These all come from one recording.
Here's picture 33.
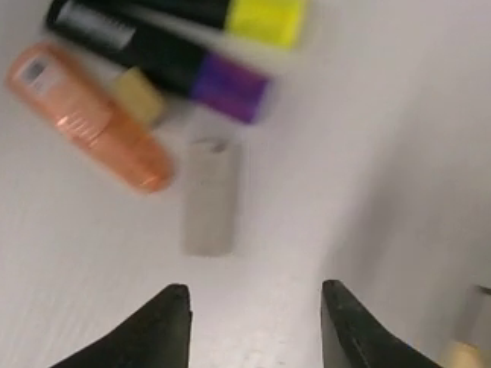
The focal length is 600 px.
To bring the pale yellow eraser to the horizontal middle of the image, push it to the right.
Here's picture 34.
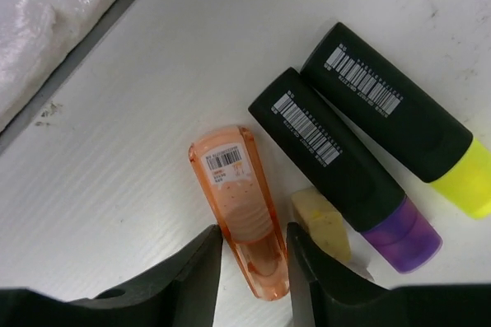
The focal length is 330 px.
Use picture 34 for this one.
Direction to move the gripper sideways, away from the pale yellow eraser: left.
